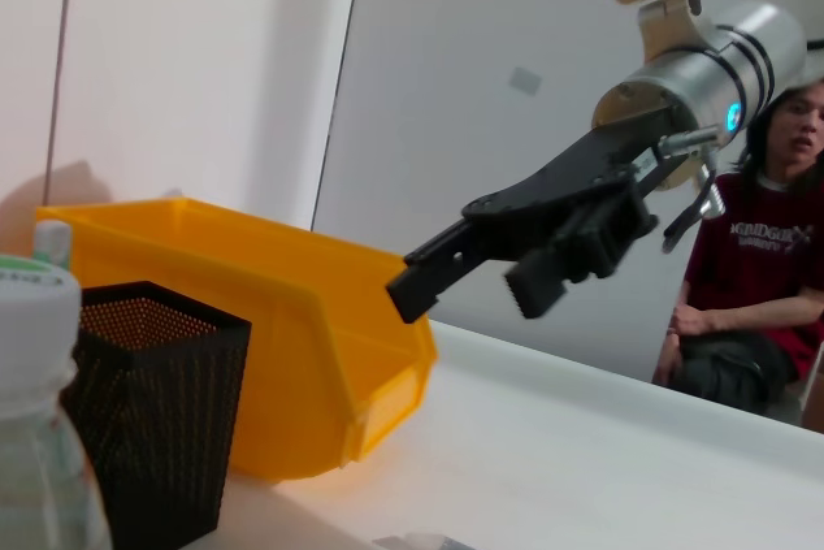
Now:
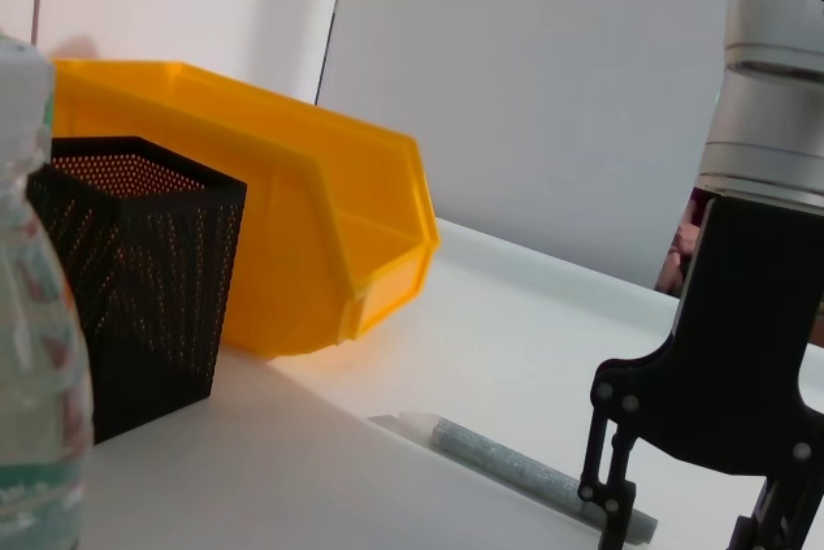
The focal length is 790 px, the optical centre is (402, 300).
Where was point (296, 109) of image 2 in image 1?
[295, 237]
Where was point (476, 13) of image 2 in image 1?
[462, 130]
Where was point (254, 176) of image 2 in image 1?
[257, 309]
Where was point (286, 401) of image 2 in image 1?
[293, 527]
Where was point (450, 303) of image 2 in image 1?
[451, 412]
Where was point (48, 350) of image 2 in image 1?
[75, 538]
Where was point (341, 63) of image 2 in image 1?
[337, 179]
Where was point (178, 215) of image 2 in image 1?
[187, 359]
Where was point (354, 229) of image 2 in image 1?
[354, 347]
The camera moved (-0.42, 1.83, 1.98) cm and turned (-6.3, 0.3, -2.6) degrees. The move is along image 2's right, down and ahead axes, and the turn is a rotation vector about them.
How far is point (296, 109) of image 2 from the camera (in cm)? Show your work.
Match in image 1: (295, 237)
Lens distortion: small
With the camera's turn undone = (295, 237) rotated by (6.3, -0.3, 2.6) degrees = (294, 143)
Parallax in y = 143 - 109 = 34 px
Pixels from centre = 143 - 300 = -157 px
Depth = (focal length * move down - pixels from centre * move ahead) / parallax = (790 * 1.83 - (-157) * 1.98) / 34 = (1445.7 - (-310.86)) / 34 = 1756.56 / 34 = 51.7 cm
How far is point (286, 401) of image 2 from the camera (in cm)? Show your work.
Match in image 1: (293, 527)
Lens distortion: small
With the camera's turn undone = (293, 527) rotated by (6.3, -0.3, 2.6) degrees = (284, 431)
Parallax in y = 431 - 401 = 30 px
Pixels from centre = 431 - 300 = 131 px
Depth = (focal length * move down - pixels from centre * move ahead) / parallax = (790 * 1.83 - 131 * 1.98) / 30 = (1445.7 - 259.38) / 30 = 1186.32 / 30 = 39.5 cm
